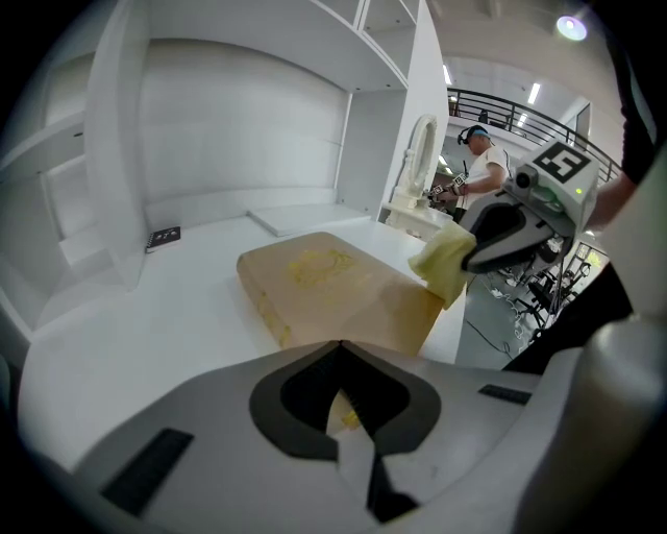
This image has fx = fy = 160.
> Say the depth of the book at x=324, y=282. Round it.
17 cm
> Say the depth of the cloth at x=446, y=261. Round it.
14 cm
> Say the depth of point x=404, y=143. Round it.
92 cm
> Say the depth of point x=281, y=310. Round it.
14 cm
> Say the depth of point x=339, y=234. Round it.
42 cm
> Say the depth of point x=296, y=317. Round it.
14 cm
